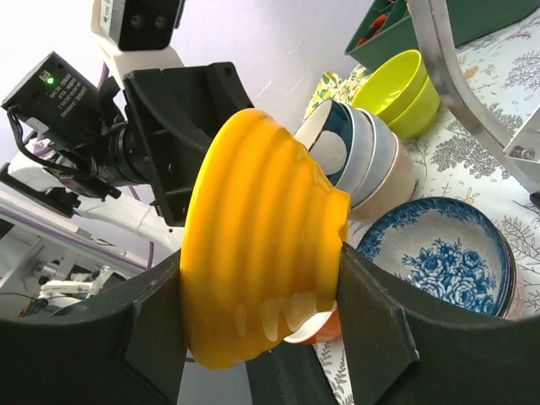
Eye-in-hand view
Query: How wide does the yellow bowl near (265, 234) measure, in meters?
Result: 0.059
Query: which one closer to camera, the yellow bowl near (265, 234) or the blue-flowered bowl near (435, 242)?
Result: yellow bowl
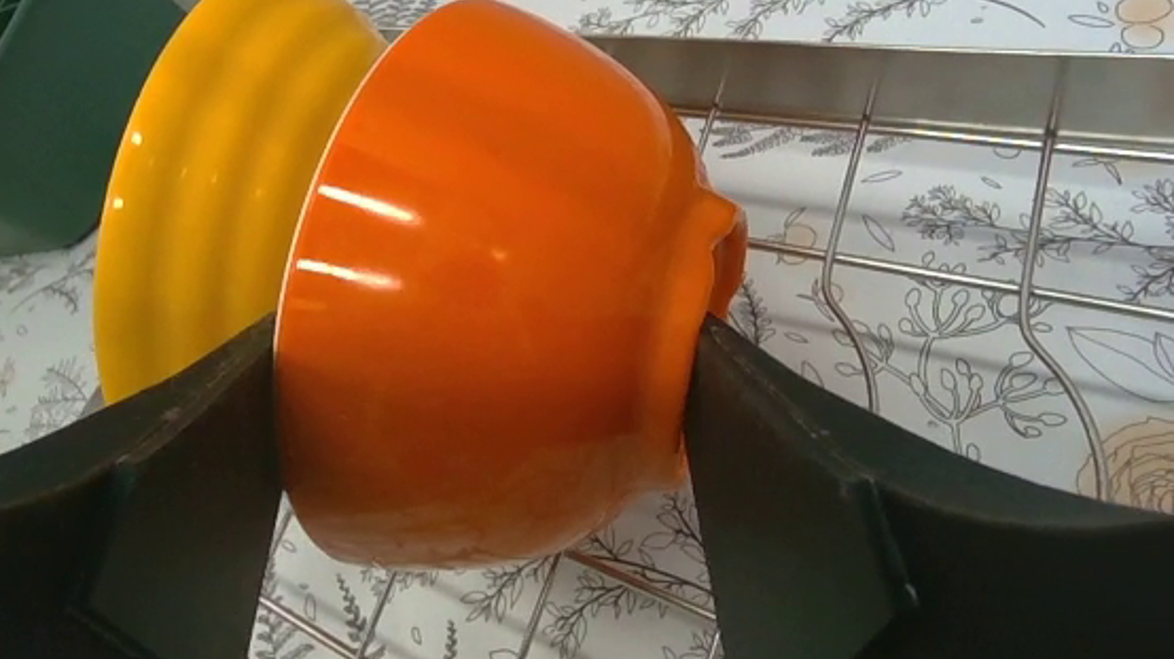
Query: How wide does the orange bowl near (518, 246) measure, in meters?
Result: 0.064
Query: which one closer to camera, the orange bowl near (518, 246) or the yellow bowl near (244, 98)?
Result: orange bowl
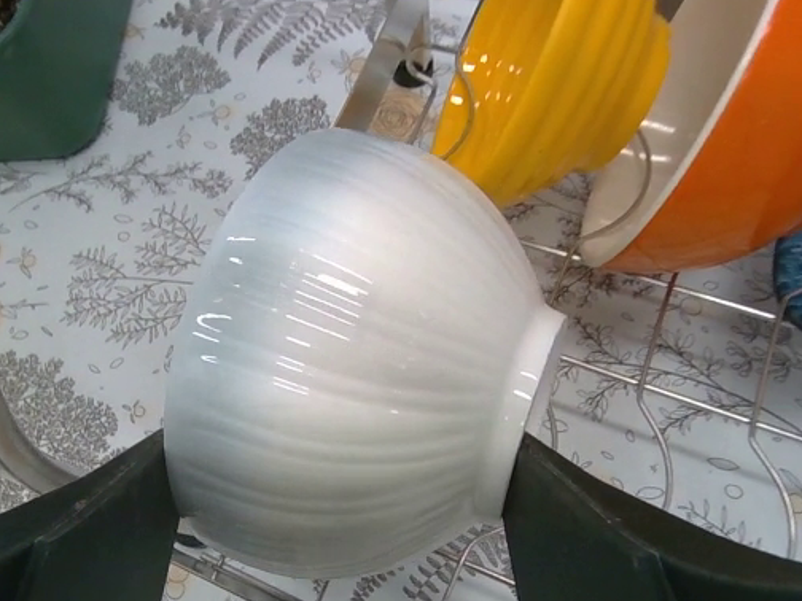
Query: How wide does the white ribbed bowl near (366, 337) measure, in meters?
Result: 0.073
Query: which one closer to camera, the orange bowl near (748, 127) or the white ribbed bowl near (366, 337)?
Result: white ribbed bowl
